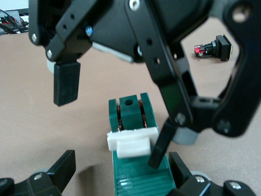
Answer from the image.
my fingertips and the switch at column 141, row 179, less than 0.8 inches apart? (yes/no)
No
